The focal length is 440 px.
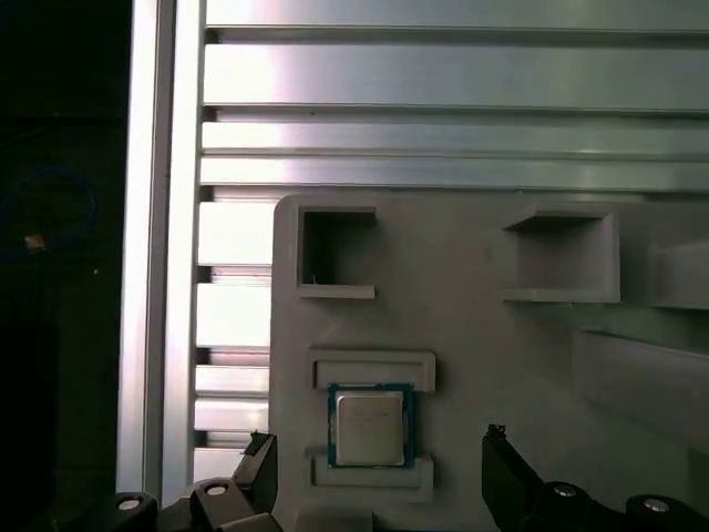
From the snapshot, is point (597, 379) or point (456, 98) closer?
point (597, 379)

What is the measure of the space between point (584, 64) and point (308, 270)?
0.563ft

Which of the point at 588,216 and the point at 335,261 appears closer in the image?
the point at 588,216

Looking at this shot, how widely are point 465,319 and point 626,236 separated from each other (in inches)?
3.40

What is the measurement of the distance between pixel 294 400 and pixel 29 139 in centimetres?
126.0

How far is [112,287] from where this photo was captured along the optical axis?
1.080m

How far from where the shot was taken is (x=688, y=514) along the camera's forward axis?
3.51 inches

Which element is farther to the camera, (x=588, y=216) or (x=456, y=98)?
(x=456, y=98)

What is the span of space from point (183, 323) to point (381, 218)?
109mm

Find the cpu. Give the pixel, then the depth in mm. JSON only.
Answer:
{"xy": [371, 426], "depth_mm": 190}

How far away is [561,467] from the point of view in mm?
202

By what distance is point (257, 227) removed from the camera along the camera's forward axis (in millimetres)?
216

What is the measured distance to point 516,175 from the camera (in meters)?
0.215

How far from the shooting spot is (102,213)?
1.089 metres

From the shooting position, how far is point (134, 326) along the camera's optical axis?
214mm

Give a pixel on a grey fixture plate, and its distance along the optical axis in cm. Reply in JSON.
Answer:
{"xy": [465, 334], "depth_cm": 20.5}

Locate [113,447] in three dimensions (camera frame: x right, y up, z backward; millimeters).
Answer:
(-592, -430, -1061)

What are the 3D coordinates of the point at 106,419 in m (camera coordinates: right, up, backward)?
(-0.609, -0.363, -1.064)

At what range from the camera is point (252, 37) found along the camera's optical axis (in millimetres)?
221
